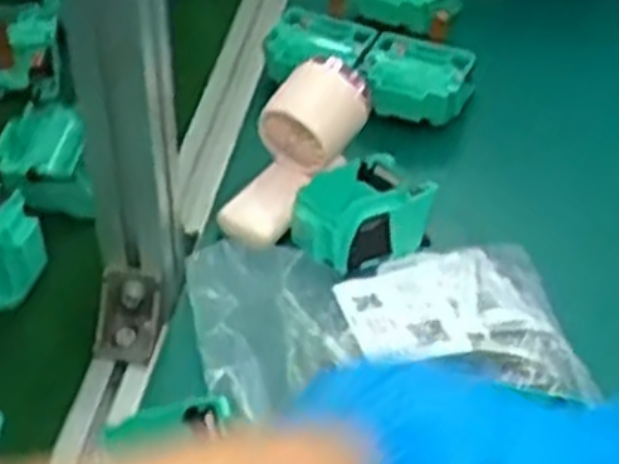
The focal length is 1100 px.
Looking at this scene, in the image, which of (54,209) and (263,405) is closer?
(263,405)

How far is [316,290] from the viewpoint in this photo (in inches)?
25.50

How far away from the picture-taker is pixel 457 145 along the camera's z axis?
77.8cm

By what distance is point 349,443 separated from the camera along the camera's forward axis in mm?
348

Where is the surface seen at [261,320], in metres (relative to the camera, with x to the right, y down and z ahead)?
(-0.027, 0.050, 0.624)

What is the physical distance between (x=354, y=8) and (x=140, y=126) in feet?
1.149

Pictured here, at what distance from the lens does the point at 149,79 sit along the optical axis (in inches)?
22.21

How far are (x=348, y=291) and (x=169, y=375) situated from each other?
116 millimetres

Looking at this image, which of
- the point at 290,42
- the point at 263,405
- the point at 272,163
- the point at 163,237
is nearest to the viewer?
the point at 263,405

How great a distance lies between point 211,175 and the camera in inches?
29.60

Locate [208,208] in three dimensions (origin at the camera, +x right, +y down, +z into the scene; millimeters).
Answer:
(-68, -16, 733)

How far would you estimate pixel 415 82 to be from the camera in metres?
0.774

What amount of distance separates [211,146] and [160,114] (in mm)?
187

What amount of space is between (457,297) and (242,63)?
0.280 m

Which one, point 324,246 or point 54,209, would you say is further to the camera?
point 54,209

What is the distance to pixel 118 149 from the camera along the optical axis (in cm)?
58.6

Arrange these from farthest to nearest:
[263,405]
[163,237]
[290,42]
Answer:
[290,42] → [163,237] → [263,405]

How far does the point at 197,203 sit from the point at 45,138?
11.4 centimetres

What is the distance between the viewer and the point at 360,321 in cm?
62.1

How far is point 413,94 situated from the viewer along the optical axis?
77.1cm

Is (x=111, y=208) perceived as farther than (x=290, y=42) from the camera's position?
No

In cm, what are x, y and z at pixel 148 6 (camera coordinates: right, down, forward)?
(-7.8, -10.9, 53.7)

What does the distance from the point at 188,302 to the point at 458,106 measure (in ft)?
0.811
